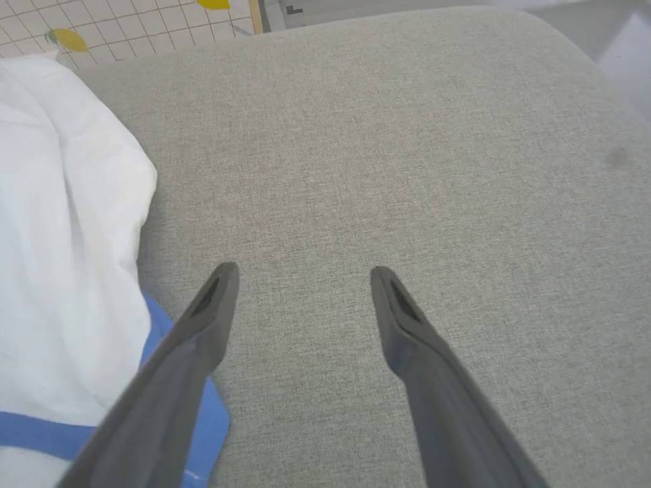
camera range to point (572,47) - 33.3 cm
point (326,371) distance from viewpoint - 18.1 cm
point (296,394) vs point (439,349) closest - Point (439,349)
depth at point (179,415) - 6.2 cm
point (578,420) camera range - 17.8 cm
